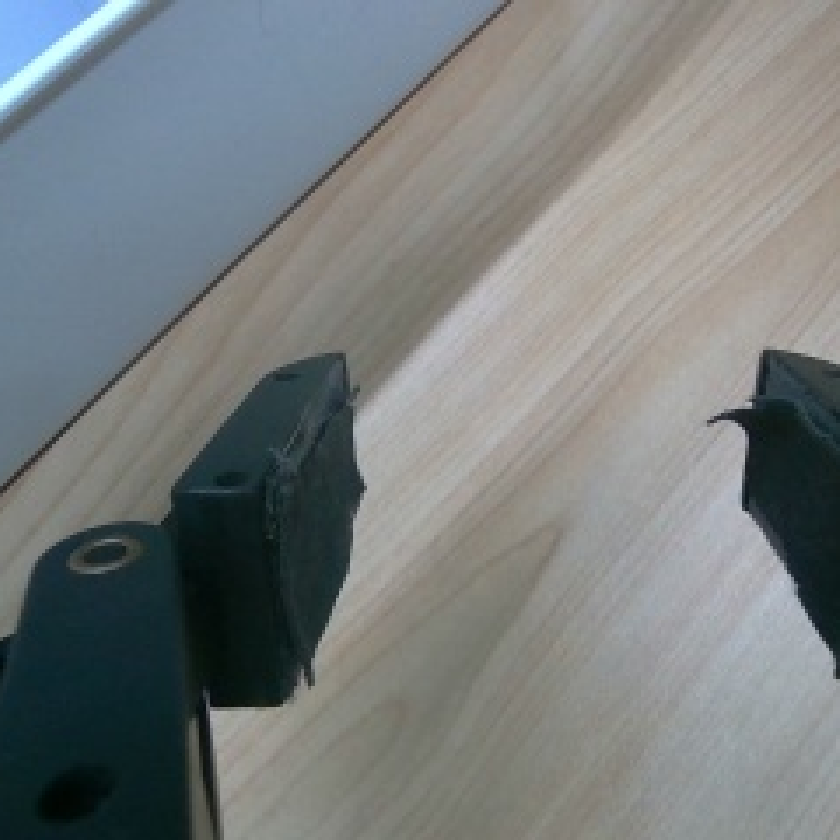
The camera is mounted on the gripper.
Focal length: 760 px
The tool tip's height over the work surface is 6.2cm.
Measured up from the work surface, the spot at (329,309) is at 0.0cm.
